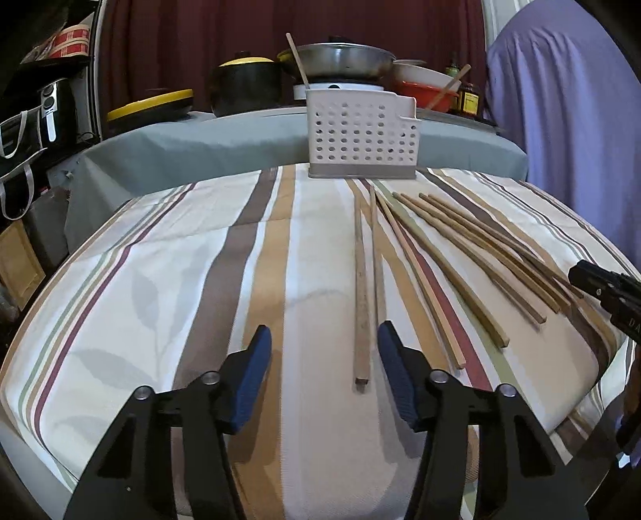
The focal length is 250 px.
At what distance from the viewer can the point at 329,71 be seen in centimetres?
44.3

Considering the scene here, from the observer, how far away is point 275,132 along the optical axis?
46.1 centimetres

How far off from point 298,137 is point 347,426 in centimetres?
51.2

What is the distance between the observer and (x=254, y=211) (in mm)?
274

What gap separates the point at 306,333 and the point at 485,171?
2.201 feet

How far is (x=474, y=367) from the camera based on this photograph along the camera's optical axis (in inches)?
4.39

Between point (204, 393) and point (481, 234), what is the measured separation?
0.28 metres

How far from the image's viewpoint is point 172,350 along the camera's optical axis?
12.4 cm

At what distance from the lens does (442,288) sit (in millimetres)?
164

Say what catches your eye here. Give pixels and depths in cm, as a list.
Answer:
- white caddy (361, 136): 33.3 cm

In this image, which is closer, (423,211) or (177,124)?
(423,211)

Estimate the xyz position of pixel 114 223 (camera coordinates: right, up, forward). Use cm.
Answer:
(-34.5, 7.5, 29.0)

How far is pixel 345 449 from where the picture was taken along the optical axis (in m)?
0.09

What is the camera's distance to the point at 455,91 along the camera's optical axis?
1.648 ft

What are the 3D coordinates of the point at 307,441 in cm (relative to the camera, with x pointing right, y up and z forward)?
(-0.8, -7.6, 8.9)

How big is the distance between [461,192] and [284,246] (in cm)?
30.8

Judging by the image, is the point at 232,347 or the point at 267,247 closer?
the point at 232,347

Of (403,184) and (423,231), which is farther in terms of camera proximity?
(403,184)
